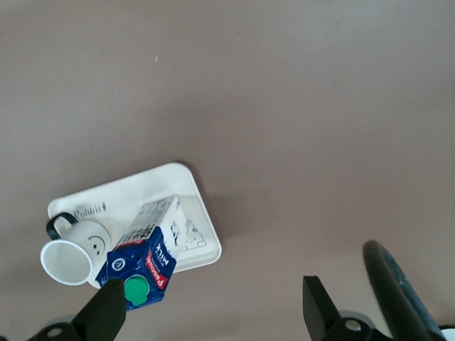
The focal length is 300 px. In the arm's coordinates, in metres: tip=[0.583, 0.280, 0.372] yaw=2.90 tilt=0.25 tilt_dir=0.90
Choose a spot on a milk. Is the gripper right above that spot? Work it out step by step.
Milk: at (142, 252)
Spot straight below the gripper: (248, 132)
Error right in the image ≈ -0.129 m
Error up in the image ≈ -0.123 m
Image right, in the arm's axes = (cos(yaw), sin(yaw)) = (cos(2.90), sin(2.90)) = (-0.971, 0.239)
Image up, in the arm's axes = (-sin(yaw), cos(yaw)) = (-0.239, -0.971)
Move = error right · image right + error up · image up = -0.129 · (-0.971, 0.239) + (-0.123) · (-0.239, -0.971) = (0.155, 0.089) m
Goal = tip + move = (0.583, 0.280) + (0.155, 0.089) = (0.738, 0.369) m
Length of the move = √(0.155² + 0.089²) = 0.179 m
Lined up (within 0.02 m)? 0.179 ≥ 0.02, so no
